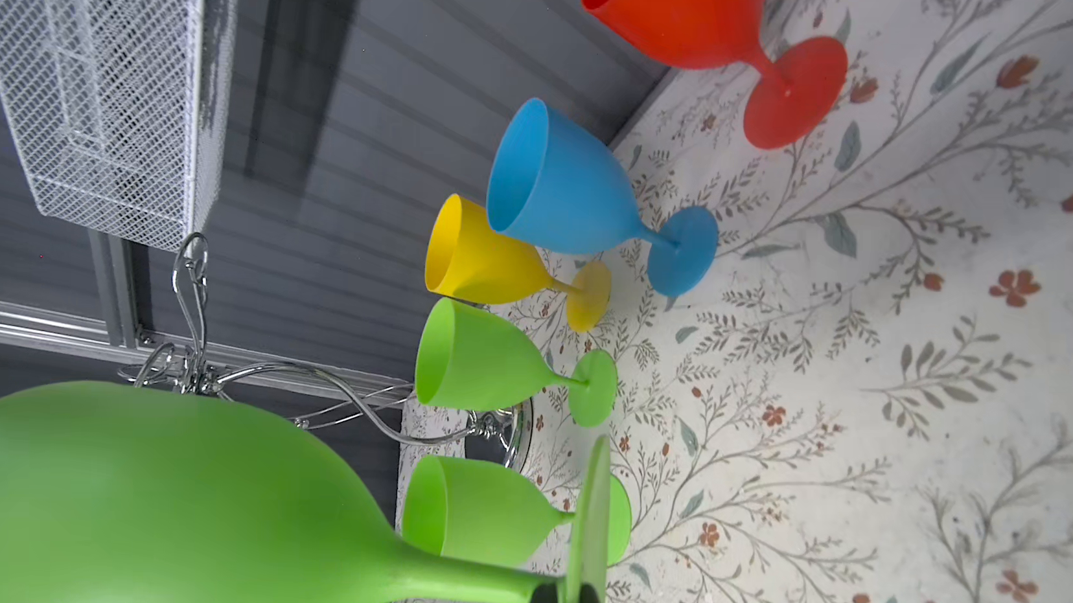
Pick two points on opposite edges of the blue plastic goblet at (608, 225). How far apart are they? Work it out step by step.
Physical size ≈ 18.5 cm
Endpoints: (496, 151), (696, 283)
Apparent size = √((696 - 496)² + (283 - 151)²) = 240 px
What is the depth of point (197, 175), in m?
0.378
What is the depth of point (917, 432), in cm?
22.3
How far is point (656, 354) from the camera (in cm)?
38.0
